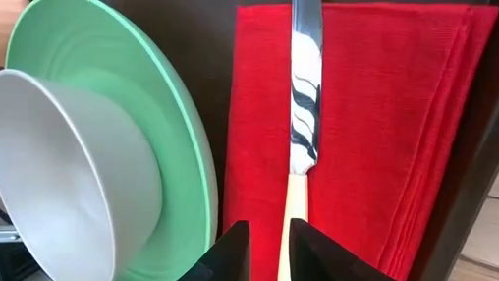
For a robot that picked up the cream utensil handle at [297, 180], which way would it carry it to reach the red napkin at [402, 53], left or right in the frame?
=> Right
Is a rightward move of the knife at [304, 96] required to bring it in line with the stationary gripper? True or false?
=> False
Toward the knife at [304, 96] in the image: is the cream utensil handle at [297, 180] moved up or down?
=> Up
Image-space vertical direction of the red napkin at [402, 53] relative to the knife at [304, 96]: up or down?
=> Up
